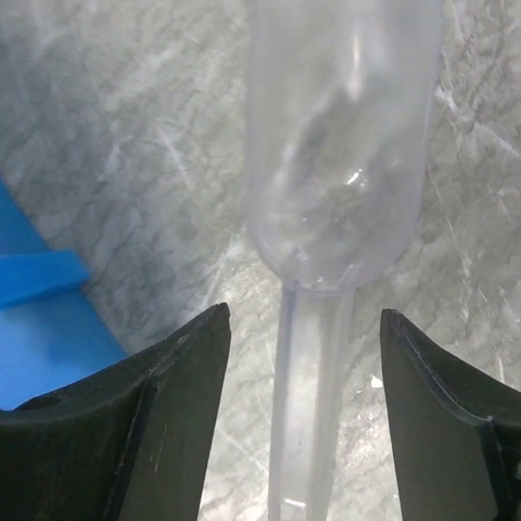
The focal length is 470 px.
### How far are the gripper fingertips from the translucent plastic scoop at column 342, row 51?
0.102 m.

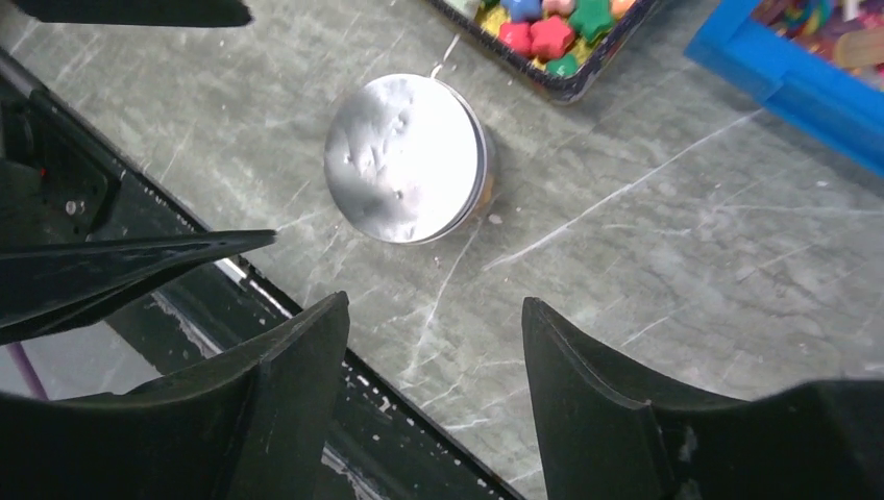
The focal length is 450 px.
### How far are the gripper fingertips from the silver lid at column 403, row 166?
0.094 m.

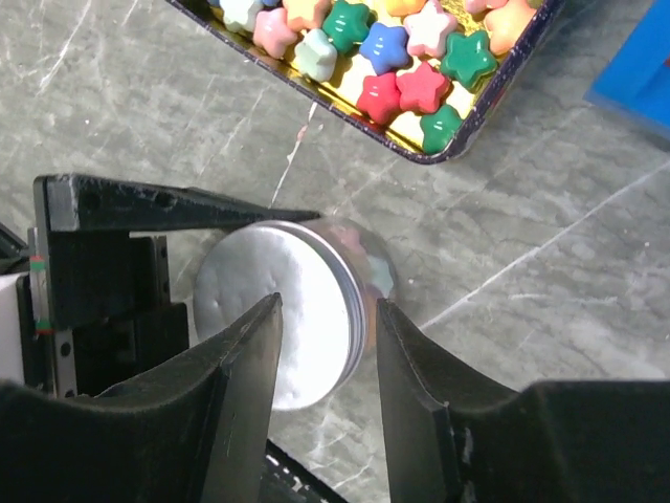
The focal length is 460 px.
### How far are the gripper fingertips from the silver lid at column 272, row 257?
0.050 m.

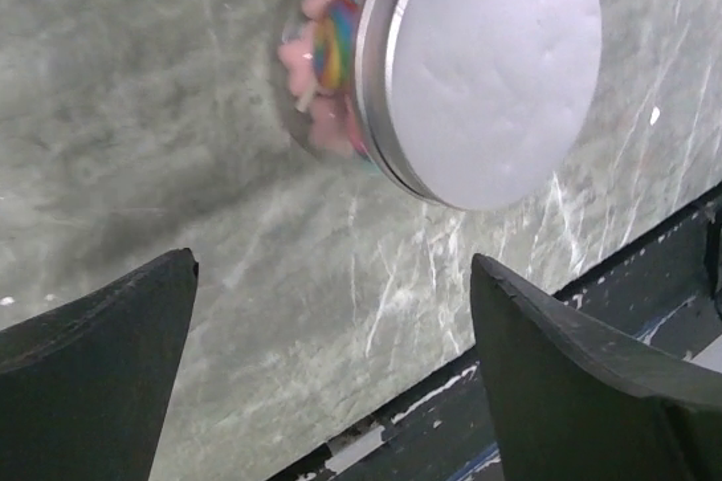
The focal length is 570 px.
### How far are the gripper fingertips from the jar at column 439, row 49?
0.061 m.

